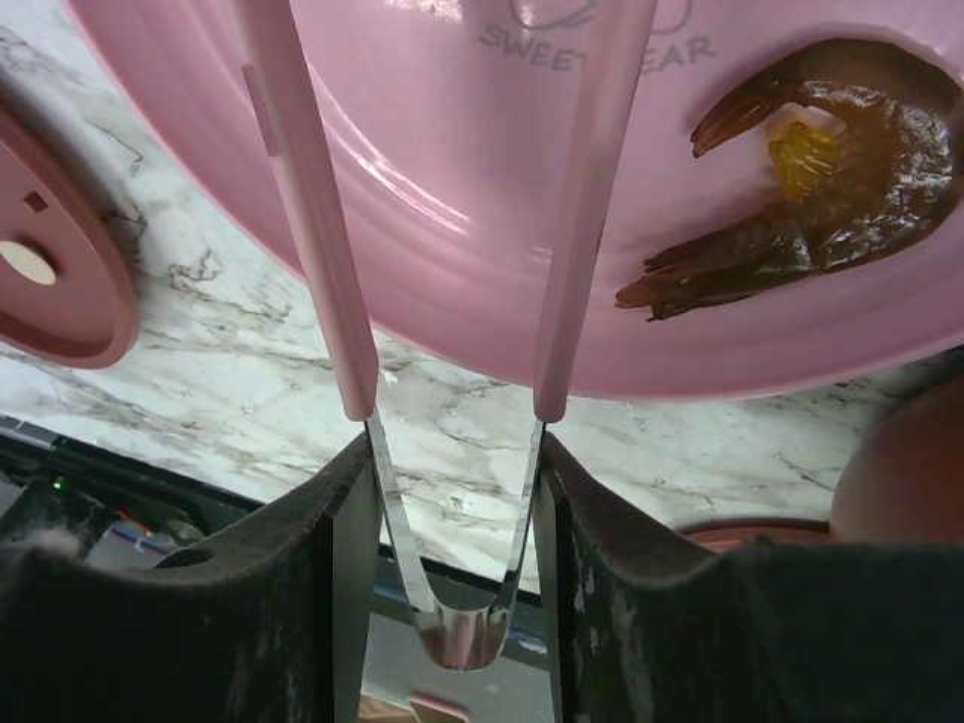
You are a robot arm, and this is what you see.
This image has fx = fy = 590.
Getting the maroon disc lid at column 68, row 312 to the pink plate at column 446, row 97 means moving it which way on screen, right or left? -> right
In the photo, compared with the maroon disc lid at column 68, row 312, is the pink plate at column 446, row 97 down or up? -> up
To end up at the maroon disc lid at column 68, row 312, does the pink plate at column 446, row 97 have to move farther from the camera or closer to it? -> farther
